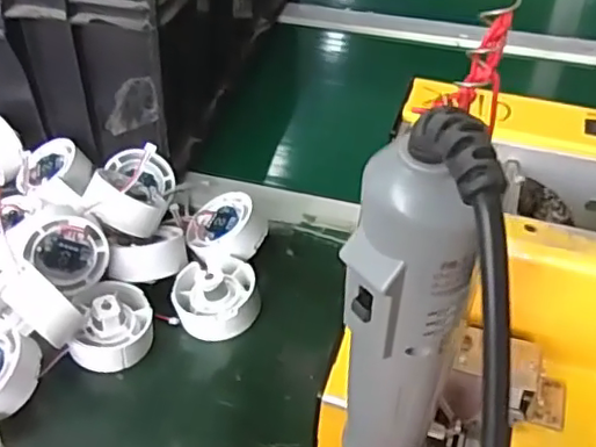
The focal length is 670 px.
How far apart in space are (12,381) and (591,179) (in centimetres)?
32.9

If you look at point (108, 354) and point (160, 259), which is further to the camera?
point (160, 259)

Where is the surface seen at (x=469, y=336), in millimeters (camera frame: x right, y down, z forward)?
(75, 50, 305)

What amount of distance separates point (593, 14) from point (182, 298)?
3.004ft

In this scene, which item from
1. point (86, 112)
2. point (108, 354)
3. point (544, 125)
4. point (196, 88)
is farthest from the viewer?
point (196, 88)

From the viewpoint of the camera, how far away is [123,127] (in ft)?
1.658

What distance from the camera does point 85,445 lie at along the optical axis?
37.6 cm

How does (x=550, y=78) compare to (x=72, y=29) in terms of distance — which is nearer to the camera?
(x=72, y=29)

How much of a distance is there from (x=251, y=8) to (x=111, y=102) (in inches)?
10.33

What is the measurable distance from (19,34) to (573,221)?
1.248 feet

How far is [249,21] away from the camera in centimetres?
70.4

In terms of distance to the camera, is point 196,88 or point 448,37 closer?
point 196,88

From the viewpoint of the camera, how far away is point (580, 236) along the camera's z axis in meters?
0.299

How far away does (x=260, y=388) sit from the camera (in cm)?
39.8

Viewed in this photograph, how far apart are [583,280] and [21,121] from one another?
46.8 cm

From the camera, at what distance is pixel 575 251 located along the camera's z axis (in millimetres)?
292

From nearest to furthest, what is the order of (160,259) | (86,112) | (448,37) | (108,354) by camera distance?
(108,354)
(160,259)
(86,112)
(448,37)

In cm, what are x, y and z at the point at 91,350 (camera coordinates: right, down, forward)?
(-12.7, 7.7, 40.0)

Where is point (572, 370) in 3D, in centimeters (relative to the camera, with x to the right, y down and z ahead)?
(12.5, 6.7, 31.9)

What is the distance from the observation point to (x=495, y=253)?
0.436 ft

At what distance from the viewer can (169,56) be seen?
46.7 cm

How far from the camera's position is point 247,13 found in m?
0.694

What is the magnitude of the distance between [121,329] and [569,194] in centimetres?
26.9
